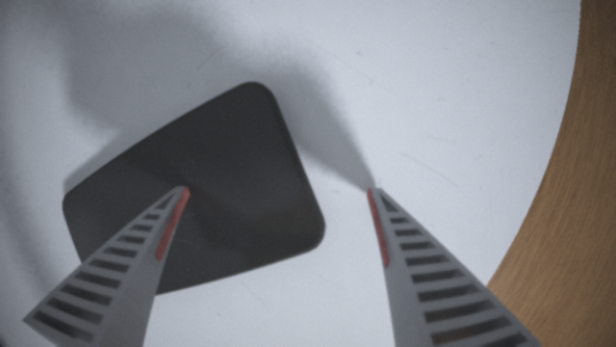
Input: The phone: left or right of the hand? Reply in plain English.
Output: Relative to my fingers, the phone is on my left.
Input: Where's pixel (190, 172) relative to the claw, left or right? Reply in plain English.
Output: For alignment with pixel (190, 172), the direction of travel is left.
Input: For alignment with pixel (413, 3), is a rightward move of the end effector required? Reply YES or NO.
Output: YES
Input: Pixel (489, 141): nearer than 20 cm to the end effector's fingertips? Reply YES or NO.
Output: YES
Input: How far is it, along the gripper's heading, from the fingertips to pixel (413, 3) in cm? Reply in plain English.
Output: The remaining forward travel before the fingers are even with pixel (413, 3) is 4.3 cm.
Input: The phone is how far from the camera in cm? Reply in plain English.
Output: The camera is separated from the phone by 10.3 cm.
